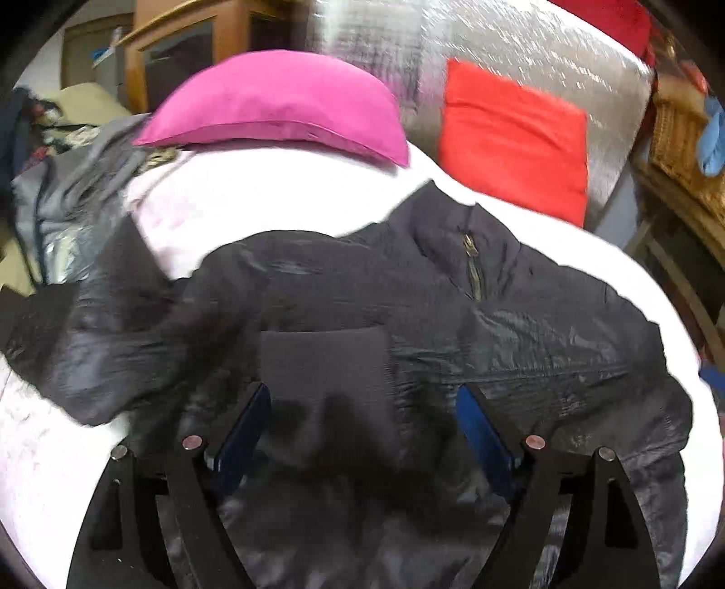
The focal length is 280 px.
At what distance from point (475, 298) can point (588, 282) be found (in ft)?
0.603

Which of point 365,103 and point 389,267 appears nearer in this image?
point 389,267

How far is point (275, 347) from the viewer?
173 millimetres

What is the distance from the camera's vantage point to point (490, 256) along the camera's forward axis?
268mm

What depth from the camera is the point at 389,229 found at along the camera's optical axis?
29.3 cm

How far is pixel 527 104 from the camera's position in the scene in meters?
0.433

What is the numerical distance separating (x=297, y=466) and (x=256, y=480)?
0.024 metres

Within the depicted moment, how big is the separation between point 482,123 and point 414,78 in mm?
241

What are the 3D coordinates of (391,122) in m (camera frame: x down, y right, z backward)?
(-0.237, 0.038, -0.290)

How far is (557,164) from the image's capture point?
1.457 ft

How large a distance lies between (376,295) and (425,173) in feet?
0.771

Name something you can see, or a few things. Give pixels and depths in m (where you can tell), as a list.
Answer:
- wicker basket [679,132]
- red cushion [512,136]: 0.451 m
- silver panel [498,50]
- matte cuff [321,358]: 0.173 m
- pink pillow [281,109]: 0.255 m
- white bed cover [272,195]: 0.316 m

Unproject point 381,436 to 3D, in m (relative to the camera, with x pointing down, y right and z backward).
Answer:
(0.070, 0.012, -0.147)

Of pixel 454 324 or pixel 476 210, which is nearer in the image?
pixel 454 324

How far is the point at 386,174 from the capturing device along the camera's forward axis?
12.50 inches

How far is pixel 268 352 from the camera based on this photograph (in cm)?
17.0

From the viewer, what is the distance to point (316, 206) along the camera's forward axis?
315 millimetres
